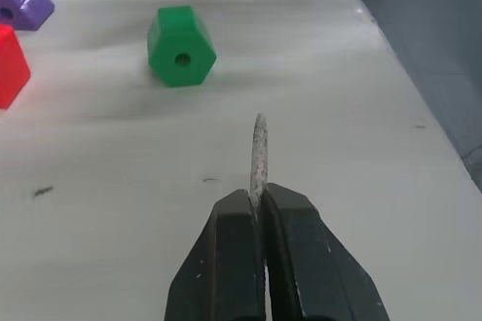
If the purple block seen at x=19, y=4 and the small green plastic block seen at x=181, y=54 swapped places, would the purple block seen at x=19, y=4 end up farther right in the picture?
yes

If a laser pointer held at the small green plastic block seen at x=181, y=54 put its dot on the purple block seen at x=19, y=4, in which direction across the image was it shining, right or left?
left

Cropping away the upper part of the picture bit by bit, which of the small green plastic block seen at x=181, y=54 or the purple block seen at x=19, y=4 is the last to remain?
the small green plastic block

